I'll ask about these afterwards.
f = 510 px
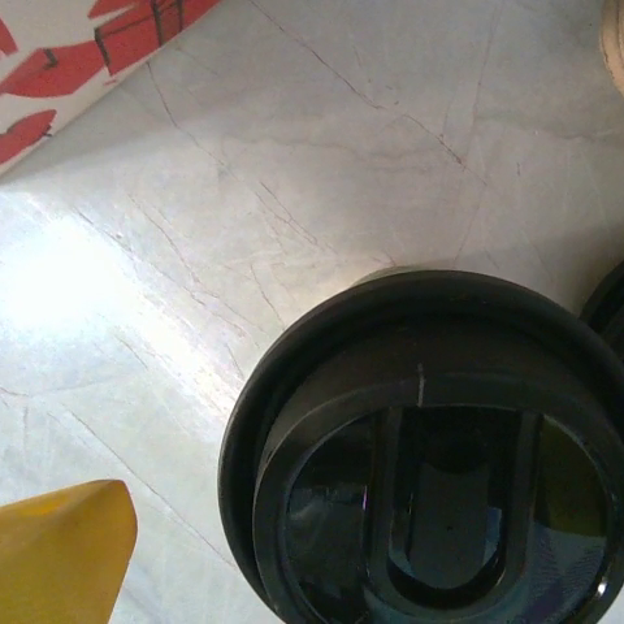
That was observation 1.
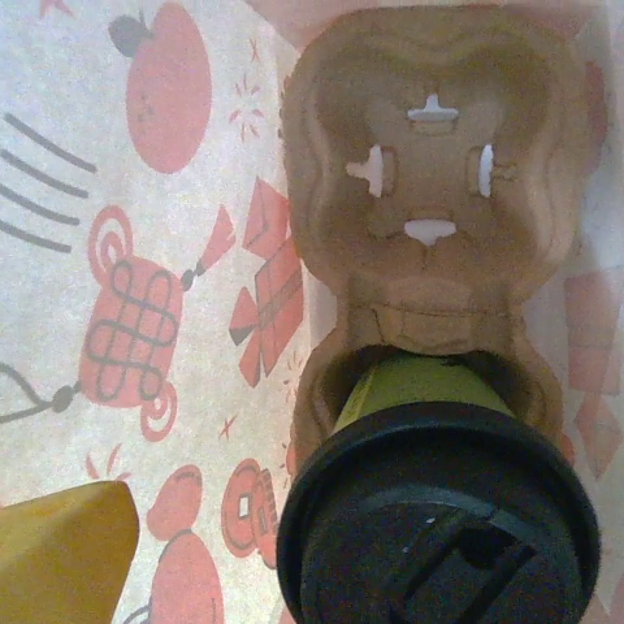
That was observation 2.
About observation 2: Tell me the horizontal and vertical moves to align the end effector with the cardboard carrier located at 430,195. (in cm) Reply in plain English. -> It needs 2.1 centimeters to the right and 1.9 centimeters up.
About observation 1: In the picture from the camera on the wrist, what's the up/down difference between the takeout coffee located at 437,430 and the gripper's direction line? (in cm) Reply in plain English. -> About 1.1 centimeters up.
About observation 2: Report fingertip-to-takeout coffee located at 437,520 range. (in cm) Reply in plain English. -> roughly 3.1 centimeters
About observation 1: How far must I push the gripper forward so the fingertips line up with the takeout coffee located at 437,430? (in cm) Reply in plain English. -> 0.8 centimeters or so.
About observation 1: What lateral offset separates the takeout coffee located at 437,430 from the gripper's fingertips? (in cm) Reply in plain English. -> 0.9 centimeters to the right, roughly.
